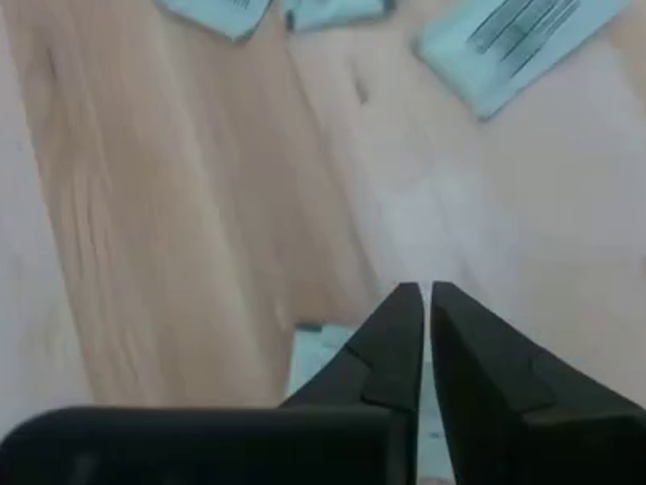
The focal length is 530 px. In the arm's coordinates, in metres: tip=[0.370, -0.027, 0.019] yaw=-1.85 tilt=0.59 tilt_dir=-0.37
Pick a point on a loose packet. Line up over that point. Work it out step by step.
Loose packet: pixel (521, 21)
Spot straight below the gripper: (407, 310)
Error right in the image ≈ 0.036 m
Error up in the image ≈ 0.089 m
Image right, in the arm's axes = (cos(yaw), sin(yaw)) = (cos(-1.85), sin(-1.85)) = (-0.276, -0.961)
Image up, in the arm's axes = (-sin(yaw), cos(yaw)) = (0.961, -0.276)
Move = error right × image right + error up × image up = 0.036 × (-0.276, -0.961) + 0.089 × (0.961, -0.276) = (0.076, -0.059) m
Goal = tip + move = (0.370, -0.027) + (0.076, -0.059) = (0.446, -0.086) m
Distance to move = √(0.076² + (-0.059)²) = 0.096 m
Lined up to begin with (within 0.02 m)? 0.096 ≥ 0.02, so no
